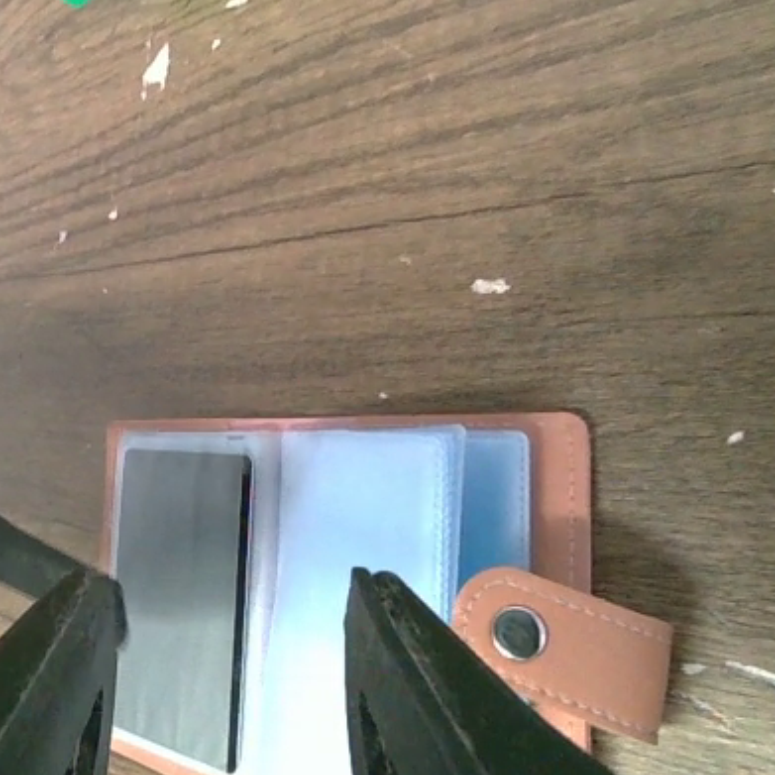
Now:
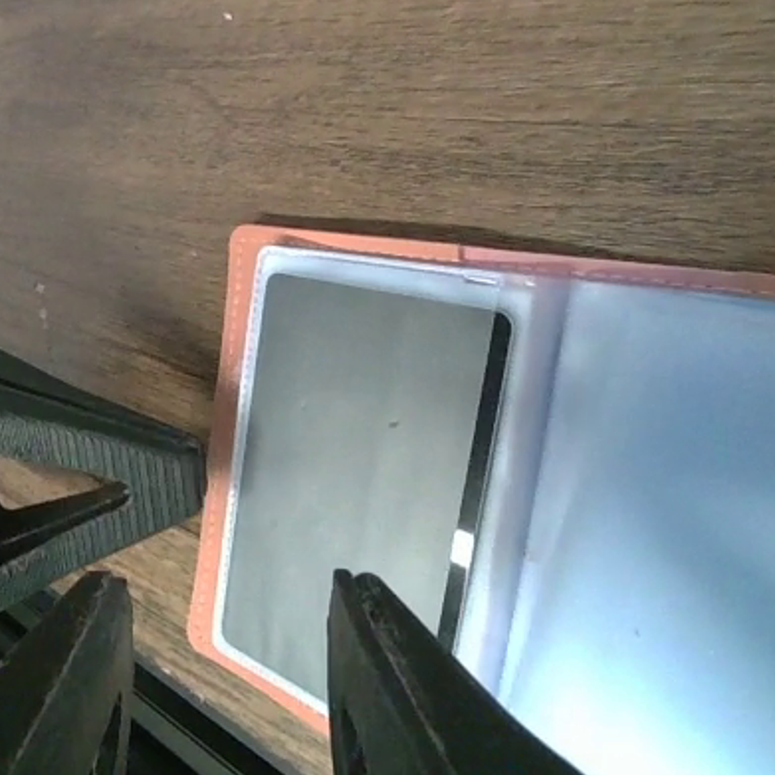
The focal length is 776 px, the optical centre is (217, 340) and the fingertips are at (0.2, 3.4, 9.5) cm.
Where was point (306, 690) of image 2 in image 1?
[178, 752]
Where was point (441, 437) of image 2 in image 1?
[221, 544]
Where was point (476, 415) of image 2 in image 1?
[238, 524]
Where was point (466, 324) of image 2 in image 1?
[229, 465]
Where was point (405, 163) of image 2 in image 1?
[204, 373]
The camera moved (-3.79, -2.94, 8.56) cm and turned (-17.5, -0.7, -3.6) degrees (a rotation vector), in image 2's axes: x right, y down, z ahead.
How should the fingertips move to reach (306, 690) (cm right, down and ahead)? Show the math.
In image 1: (178, 752)
Lens distortion: small
Without the rotation = (178, 752) rotated by (17.5, 0.7, 3.6) degrees = (175, 481)
Parallax in y = 481 - 690 = -209 px
Pixels from centre = 481 - 340 = 141 px
Depth = (focal length * move down - pixels from centre * move ahead) / parallax = (776 * (-2.94) - 141 * 8.56) / (-209) = (-2281.44 - 1206.96) / (-209) = -3488.4 / (-209) = 16.7 cm
Right of the camera = (x - centre x) * depth / focal length = (306 - 217) * 16.7 / 776 = 1.9 cm
Down from the camera = (y - centre y) * depth / focal length = (690 - 340) * 16.7 / 776 = 7.5 cm
From the fingertips = (right, down, depth) - fingertips = (1.9, 7.5, 16.7) - (0.2, 3.4, 9.5) = (1.7, 4.1, 7.2) cm
Is that point where the fingertips would close? no
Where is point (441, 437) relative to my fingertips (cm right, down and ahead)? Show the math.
In image 1: (221, 544)
Lens distortion: small
Without the rotation = (221, 544) rotated by (17.5, 0.7, 3.6) degrees = (225, 303)
Parallax in x = 225 - 441 = -216 px
Pixels from centre = 225 - 217 = 8 px
Depth = (focal length * move right - pixels from centre * move ahead) / parallax = (776 * (-3.79) - 8 * 8.56) / (-216) = (-2941.04 - 68.48) / (-216) = -3009.52 / (-216) = 13.9 cm
Right of the camera = (x - centre x) * depth / focal length = (441 - 217) * 13.9 / 776 = 4.0 cm
Down from the camera = (y - centre y) * depth / focal length = (437 - 340) * 13.9 / 776 = 1.7 cm
From the fingertips = (right, down, depth) - fingertips = (4.0, 1.7, 13.9) - (0.2, 3.4, 9.5) = (3.8, -1.7, 4.4) cm
Is that point where the fingertips would close? no
